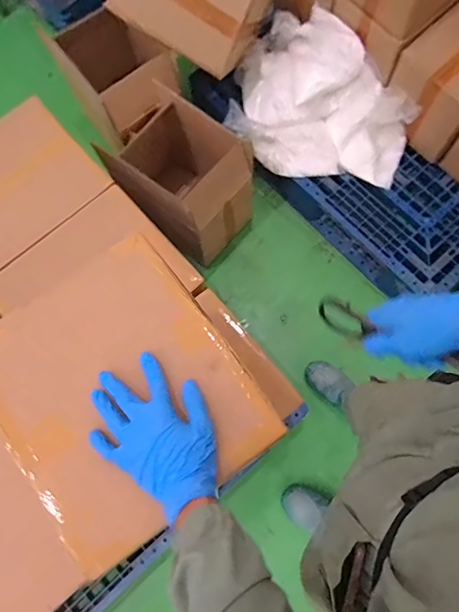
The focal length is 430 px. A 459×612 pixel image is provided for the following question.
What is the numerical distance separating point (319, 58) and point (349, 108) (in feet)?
0.519

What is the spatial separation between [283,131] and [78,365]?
40.05 inches

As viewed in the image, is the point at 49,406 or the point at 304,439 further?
the point at 304,439

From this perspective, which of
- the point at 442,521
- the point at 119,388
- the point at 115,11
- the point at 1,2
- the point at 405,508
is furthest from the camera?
the point at 1,2

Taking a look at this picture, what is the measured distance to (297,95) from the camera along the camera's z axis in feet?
4.218

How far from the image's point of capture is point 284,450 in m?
1.343

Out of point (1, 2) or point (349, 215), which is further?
point (1, 2)

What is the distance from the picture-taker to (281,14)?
4.351ft

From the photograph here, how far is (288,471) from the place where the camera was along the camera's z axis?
4.329 ft

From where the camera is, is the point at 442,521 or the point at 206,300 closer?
the point at 442,521

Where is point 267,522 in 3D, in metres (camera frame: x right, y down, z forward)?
(0.117, 0.665, 1.252)

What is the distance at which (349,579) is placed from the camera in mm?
411

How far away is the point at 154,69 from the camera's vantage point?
1249 mm

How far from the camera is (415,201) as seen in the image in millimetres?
1349

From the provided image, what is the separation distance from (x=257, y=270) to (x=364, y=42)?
73.2 cm

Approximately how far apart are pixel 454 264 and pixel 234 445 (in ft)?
3.503

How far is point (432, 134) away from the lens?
1.298 metres

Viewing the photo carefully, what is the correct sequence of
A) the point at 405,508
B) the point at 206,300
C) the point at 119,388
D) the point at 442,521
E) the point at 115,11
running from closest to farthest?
the point at 442,521 < the point at 405,508 < the point at 119,388 < the point at 206,300 < the point at 115,11

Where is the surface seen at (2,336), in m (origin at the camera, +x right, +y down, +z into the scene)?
(-0.309, 0.043, 0.587)

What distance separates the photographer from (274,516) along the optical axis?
4.149 ft

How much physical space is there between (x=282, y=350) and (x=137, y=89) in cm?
89.3

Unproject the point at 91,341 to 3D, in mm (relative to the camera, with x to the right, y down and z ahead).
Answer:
(-202, 54, 630)

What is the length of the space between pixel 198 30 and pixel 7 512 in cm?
137.7
